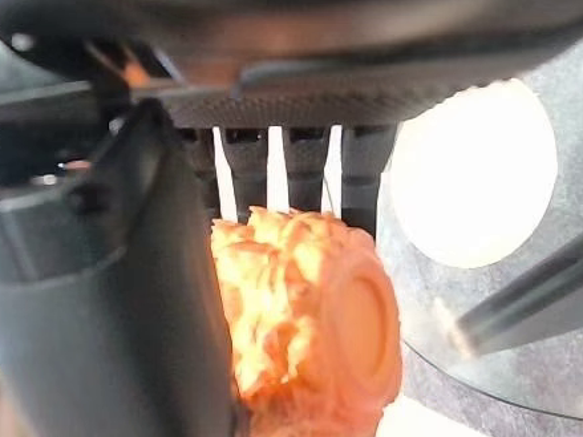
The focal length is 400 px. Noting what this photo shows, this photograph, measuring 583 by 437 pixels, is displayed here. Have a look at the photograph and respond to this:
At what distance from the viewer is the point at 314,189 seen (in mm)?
149

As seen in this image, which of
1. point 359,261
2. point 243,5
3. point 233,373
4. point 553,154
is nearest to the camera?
point 243,5

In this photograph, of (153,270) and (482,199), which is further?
(482,199)

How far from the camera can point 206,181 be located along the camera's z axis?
134 mm

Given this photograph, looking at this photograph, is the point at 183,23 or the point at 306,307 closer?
the point at 183,23

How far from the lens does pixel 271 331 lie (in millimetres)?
98

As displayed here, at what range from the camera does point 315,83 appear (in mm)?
62

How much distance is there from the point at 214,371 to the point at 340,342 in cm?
4.1

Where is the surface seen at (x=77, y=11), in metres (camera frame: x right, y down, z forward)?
(-0.025, -0.024, 0.046)

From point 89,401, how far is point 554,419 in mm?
475

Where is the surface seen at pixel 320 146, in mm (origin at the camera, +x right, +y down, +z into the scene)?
(9, -24, 134)

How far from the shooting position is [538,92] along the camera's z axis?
0.359m

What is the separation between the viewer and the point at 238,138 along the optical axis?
0.122 m

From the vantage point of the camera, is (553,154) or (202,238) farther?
(553,154)

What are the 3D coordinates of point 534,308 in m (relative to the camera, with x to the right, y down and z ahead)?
(0.225, 0.085, 0.385)

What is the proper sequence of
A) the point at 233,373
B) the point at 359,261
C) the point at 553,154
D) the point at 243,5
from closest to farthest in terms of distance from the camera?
the point at 243,5 → the point at 233,373 → the point at 359,261 → the point at 553,154

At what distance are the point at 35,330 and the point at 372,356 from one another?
0.288 feet

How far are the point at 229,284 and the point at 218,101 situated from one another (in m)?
0.056

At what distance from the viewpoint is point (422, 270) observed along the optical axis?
502 millimetres

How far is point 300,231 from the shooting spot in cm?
11.5

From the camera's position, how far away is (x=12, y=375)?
5.7 centimetres

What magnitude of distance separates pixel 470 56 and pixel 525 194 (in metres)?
0.346
